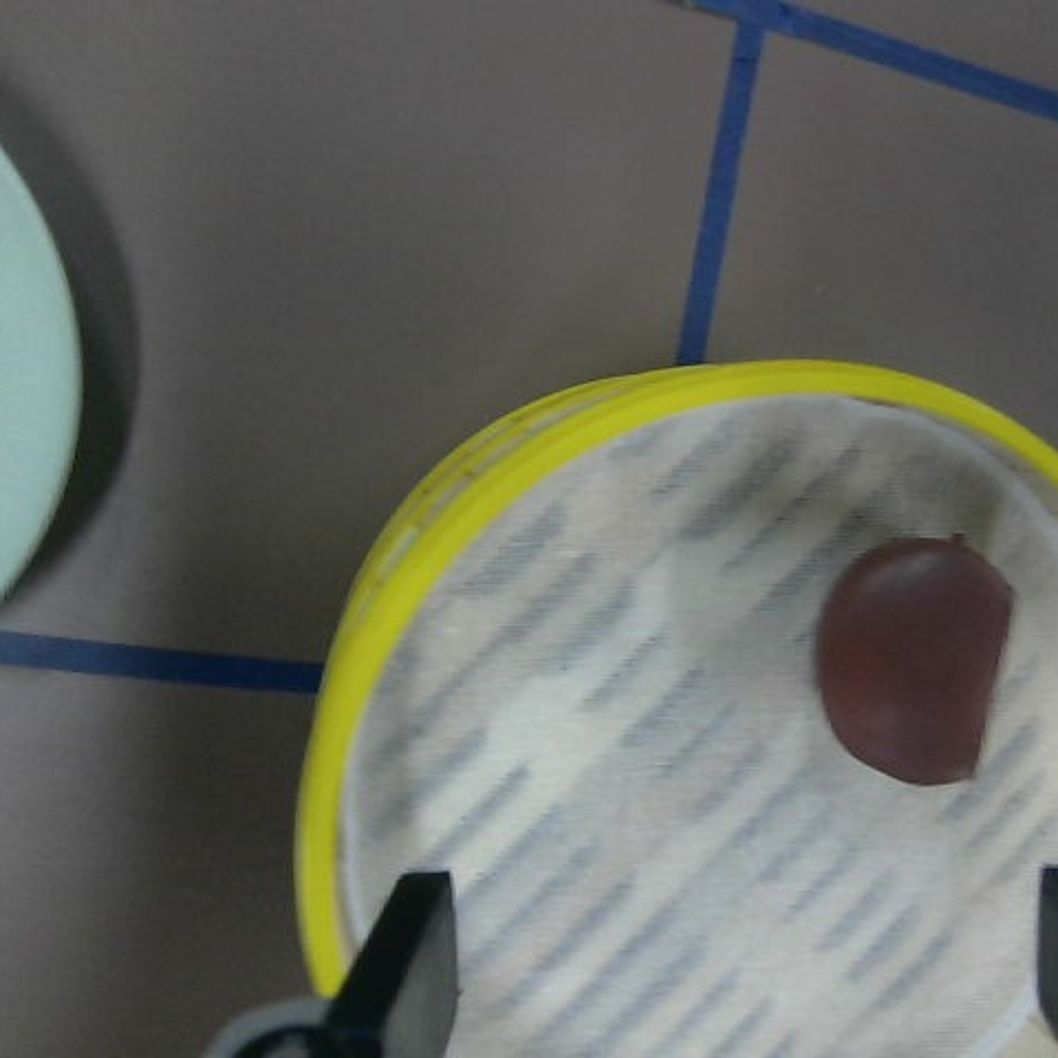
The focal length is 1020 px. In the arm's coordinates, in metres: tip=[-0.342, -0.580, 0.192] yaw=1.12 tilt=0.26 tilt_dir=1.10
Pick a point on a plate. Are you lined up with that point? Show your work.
Plate: at (16, 353)
Going straight down, the gripper lands at: (606, 715)
Offset right in the picture ≈ -0.153 m
Offset up in the picture ≈ 0.095 m
Picture right, in the arm's axes = (cos(yaw), sin(yaw)) = (cos(1.12), sin(1.12)) = (0.436, 0.900)
Picture up, in the arm's axes = (-sin(yaw), cos(yaw)) = (-0.900, 0.436)
Move = offset right * picture right + offset up * picture up = -0.153 * (0.436, 0.900) + 0.095 * (-0.900, 0.436) = (-0.152, -0.096) m
New position = tip + move = (-0.342, -0.580) + (-0.152, -0.096) = (-0.494, -0.676) m
Distance to move = sqrt((-0.152)^2 + (-0.096)^2) = 0.180 m
Lined up (within 0.02 m)? 0.180 >= 0.02, so no
